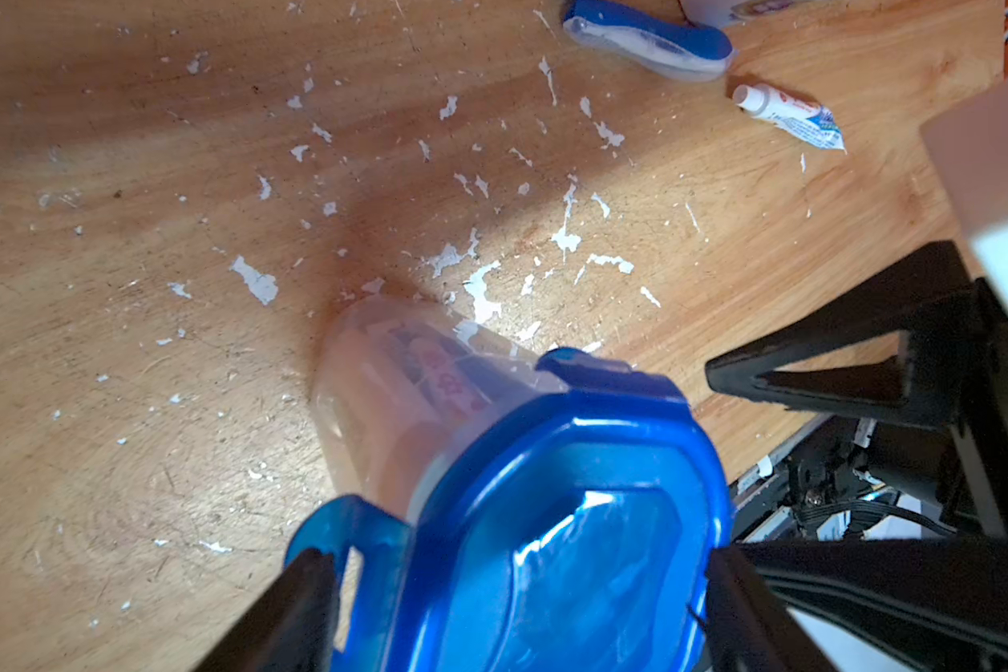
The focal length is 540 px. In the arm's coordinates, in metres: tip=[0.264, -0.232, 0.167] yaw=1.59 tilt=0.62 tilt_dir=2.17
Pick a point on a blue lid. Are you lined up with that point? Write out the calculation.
Blue lid: at (520, 653)
Where the gripper would land if lowered vertically: (510, 561)
Error right in the image ~ 0.003 m
Error up in the image ~ -0.020 m
Image right, in the arm's axes = (cos(yaw), sin(yaw)) = (cos(1.59), sin(1.59)) = (-0.019, 1.000)
Image up, in the arm's axes = (-sin(yaw), cos(yaw)) = (-1.000, -0.019)
Move = error right * image right + error up * image up = 0.003 * (-0.019, 1.000) + (-0.020) * (-1.000, -0.019) = (0.020, 0.003) m
Target = tip + move = (0.264, -0.232) + (0.020, 0.003) = (0.284, -0.229) m
Distance to move = sqrt(0.020**2 + 0.003**2) = 0.02022 m
Lined up (within 0.02 m)? 0.02022 >= 0.02, so no
